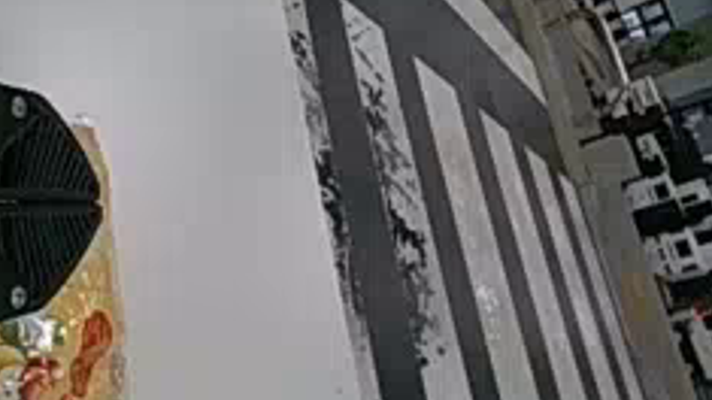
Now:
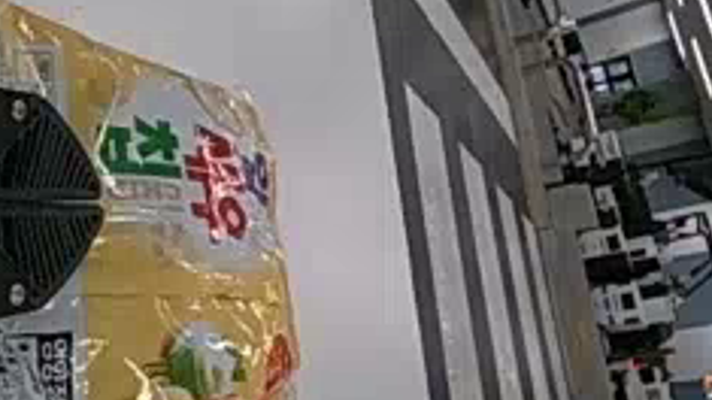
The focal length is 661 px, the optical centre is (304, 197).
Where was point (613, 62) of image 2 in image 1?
[646, 5]
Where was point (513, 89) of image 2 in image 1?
[536, 48]
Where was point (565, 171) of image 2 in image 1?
[603, 123]
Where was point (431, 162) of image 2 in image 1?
[450, 132]
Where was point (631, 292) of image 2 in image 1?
[686, 239]
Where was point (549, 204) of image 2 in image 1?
[586, 159]
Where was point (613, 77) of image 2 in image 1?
[648, 20]
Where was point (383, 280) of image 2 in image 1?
[294, 256]
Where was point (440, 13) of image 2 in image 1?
out of view
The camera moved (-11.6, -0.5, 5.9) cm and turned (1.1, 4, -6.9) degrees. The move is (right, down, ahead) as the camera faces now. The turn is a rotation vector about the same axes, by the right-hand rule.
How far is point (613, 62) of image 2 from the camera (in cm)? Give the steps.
Match in image 1: (646, 5)
Lens distortion: small
Corrected for the turn = (646, 5) rotated by (-1.1, -4, 6.9) degrees = (607, 63)
Shift in x = 607 − 613 = -6 px, too small to triangulate
Depth ≈ 1436.4 cm
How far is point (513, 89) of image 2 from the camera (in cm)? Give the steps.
Match in image 1: (536, 48)
Lens distortion: small
Corrected for the turn = (536, 48) rotated by (-1.1, -4, 6.9) degrees = (500, 90)
Shift in x = 500 − 513 = -13 px
Pixels from centre = 500 − 304 = 196 px
Depth = (focal length × move right − pixels from centre × move ahead) / shift = (661 × (-11.6) − 196 × 5.9) / (-13) = (-7667.6 − 1156.4) / (-13) = -8824 / (-13) = 678.8 cm
